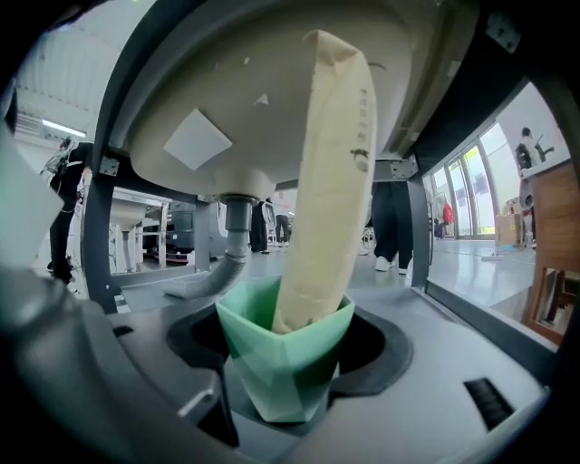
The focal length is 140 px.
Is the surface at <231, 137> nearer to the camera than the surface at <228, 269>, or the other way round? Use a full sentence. Measured from the camera, the closer of the surface at <228, 269> and the surface at <231, 137> is the surface at <231, 137>.
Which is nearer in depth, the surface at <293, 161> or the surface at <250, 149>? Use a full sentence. Of the surface at <293, 161> and the surface at <250, 149>, the camera is closer to the surface at <250, 149>.
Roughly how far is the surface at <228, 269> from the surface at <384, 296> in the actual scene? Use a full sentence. The surface at <228, 269> and the surface at <384, 296> are 29.6 centimetres apart.
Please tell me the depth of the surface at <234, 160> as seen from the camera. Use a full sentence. The estimated depth of the surface at <234, 160> from the camera is 15.7 centimetres.
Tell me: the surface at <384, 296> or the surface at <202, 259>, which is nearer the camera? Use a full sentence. Measured from the camera, the closer of the surface at <384, 296> and the surface at <202, 259> is the surface at <384, 296>.
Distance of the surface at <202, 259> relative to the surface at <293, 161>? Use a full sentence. As the crow flies, the surface at <293, 161> to the surface at <202, 259> is 45.9 centimetres.
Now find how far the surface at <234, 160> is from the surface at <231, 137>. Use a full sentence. As the crow flies, the surface at <231, 137> to the surface at <234, 160> is 3.7 centimetres.
